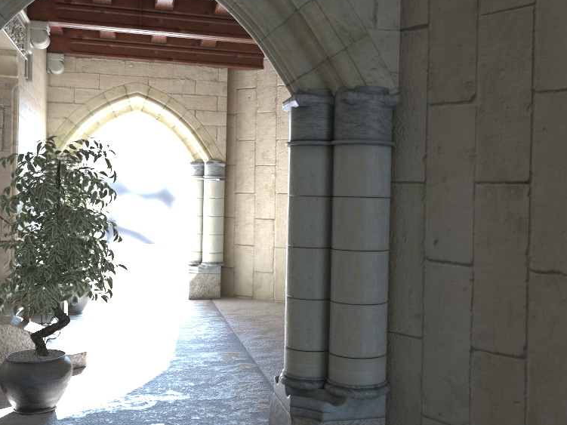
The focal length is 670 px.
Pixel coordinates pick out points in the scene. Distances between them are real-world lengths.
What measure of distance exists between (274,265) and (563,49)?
247 inches

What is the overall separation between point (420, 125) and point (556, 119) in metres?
0.63

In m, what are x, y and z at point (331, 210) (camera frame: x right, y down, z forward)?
(0.22, -0.01, 3.01)

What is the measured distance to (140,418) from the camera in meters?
3.88

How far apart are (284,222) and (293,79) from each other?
17.7 ft

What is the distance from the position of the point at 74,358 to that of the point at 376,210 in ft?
10.00

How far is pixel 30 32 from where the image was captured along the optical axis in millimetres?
6522

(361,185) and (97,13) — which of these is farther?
(97,13)

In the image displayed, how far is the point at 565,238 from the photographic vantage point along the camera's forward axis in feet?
7.85

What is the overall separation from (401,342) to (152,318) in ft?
15.1

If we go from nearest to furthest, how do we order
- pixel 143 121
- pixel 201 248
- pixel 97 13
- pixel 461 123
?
1. pixel 461 123
2. pixel 97 13
3. pixel 201 248
4. pixel 143 121

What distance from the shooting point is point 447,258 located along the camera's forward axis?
110 inches

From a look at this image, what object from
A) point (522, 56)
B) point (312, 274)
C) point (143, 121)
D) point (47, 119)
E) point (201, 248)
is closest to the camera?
point (522, 56)

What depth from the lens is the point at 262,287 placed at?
8.54m

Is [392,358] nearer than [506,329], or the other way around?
[506,329]

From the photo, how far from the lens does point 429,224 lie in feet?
9.39

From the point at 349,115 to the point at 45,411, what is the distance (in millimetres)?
2532

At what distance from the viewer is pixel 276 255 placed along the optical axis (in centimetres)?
843

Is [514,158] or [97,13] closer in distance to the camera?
[514,158]

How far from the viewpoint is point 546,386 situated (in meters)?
2.45

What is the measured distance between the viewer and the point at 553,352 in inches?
95.6

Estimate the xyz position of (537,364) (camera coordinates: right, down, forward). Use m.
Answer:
(0.96, 0.57, 2.47)

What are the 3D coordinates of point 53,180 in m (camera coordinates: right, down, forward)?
(-1.29, -0.18, 3.85)
